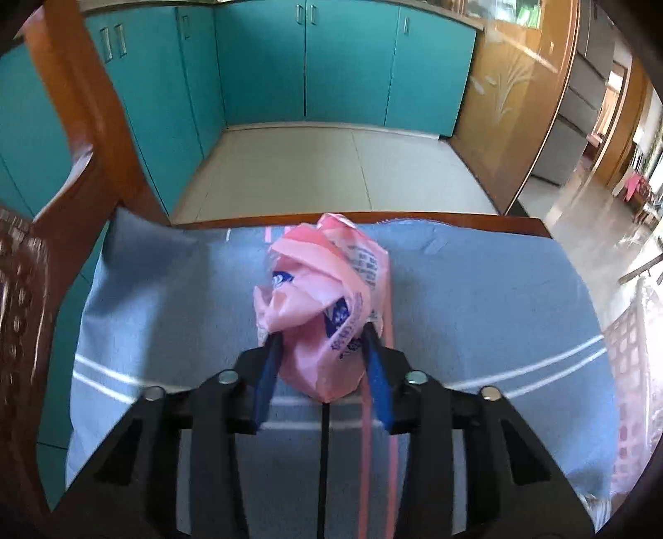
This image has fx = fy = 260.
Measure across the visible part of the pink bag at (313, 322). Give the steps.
Real span ≈ 8.8 cm
Edge pixels: (290, 385), (350, 222)
Span in the image = sqrt((350 - 290)^2 + (385 - 222)^2) = 174 px
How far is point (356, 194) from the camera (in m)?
0.877
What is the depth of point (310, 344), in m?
0.104
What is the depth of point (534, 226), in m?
0.193
